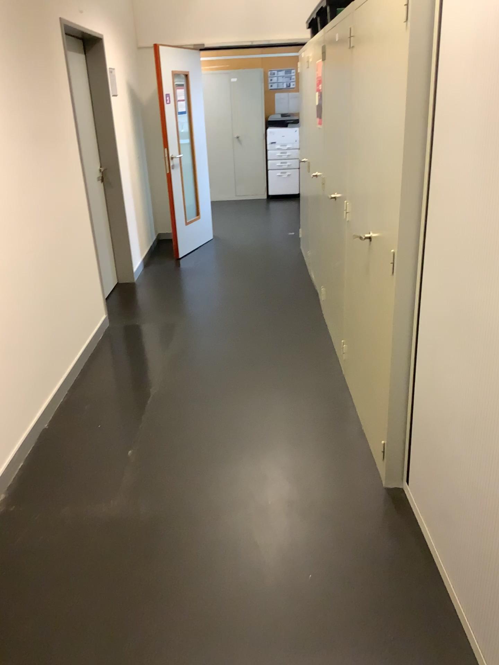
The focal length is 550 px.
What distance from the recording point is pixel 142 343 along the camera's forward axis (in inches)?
149

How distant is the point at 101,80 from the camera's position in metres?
4.59

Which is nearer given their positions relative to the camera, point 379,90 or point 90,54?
point 379,90

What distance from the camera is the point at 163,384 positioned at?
3.22m

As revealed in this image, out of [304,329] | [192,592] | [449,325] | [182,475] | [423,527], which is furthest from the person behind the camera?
[304,329]

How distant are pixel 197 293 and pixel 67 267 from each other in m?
1.64

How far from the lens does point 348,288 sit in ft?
9.63

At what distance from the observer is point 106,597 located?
184 centimetres

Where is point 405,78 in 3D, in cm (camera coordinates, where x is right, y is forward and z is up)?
(50, 176, 79)

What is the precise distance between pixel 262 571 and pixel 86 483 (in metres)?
0.92

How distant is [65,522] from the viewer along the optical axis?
2184 millimetres

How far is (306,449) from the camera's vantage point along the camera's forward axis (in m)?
2.56

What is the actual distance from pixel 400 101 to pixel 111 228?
11.0 ft

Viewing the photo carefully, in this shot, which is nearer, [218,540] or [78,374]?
[218,540]

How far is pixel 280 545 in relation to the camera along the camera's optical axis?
6.61 feet

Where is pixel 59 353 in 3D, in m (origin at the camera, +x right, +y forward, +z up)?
(-1.05, 3.07, -0.16)

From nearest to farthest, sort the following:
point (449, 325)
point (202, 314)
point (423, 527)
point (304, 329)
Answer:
point (449, 325), point (423, 527), point (304, 329), point (202, 314)

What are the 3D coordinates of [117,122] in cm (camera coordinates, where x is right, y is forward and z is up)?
(-118, 495, 182)

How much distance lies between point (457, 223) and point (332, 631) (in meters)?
1.27

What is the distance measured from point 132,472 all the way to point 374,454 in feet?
3.54

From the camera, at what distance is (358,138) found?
2488mm

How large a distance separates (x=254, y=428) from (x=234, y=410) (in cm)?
21

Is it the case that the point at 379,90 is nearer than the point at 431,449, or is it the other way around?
the point at 431,449
